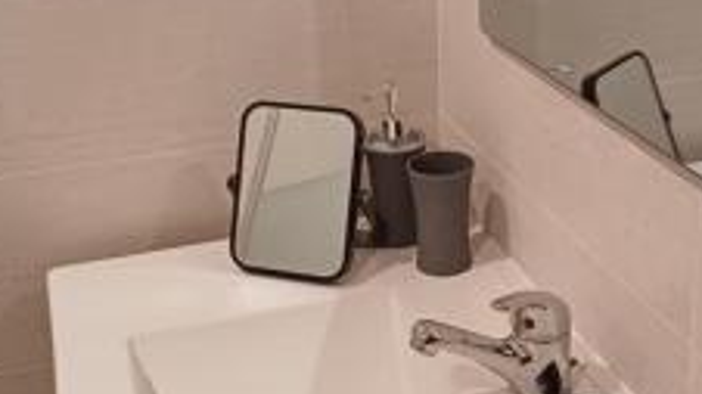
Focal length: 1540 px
**Question:** Out of the faucet spout at 514,349 and the soap dispenser at 392,175, which one is the farther away?
**Answer:** the soap dispenser

**Question:** Estimate how far the spot at pixel 374,234 lies from the soap dispenser at 392,175 in the physical scene.
**Answer:** 0.08m

**Question:** For this image, determine the depth of the small standing mirror at 296,190.
**Answer:** 1.52m

